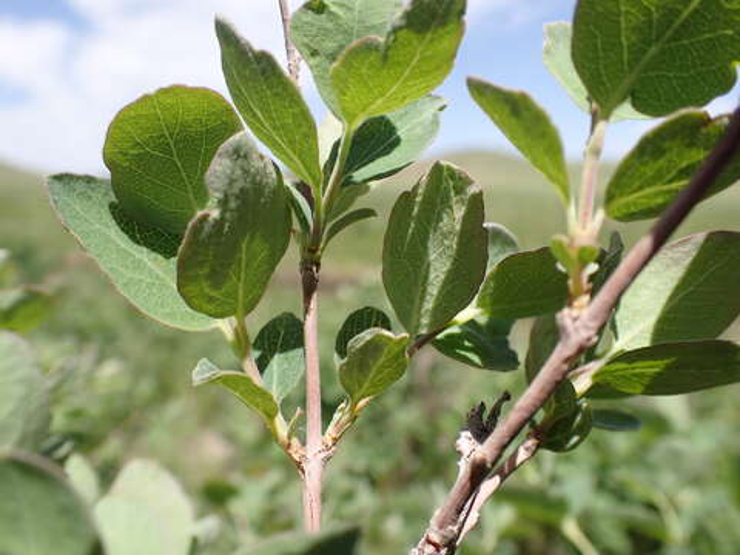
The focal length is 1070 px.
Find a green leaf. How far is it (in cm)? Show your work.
Location: (235, 233)
Opposite edges: (215, 316), (256, 148)
Size in the image = √((256 - 215)² + (316 - 148)²) = 173 px
Real size ≈ 2.3 cm
Depth = focal length × real size / size in the image = 1070 × 2.3 / 173 = 14.2 cm
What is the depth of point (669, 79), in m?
0.143
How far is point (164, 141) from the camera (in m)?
0.149
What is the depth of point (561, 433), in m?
0.159
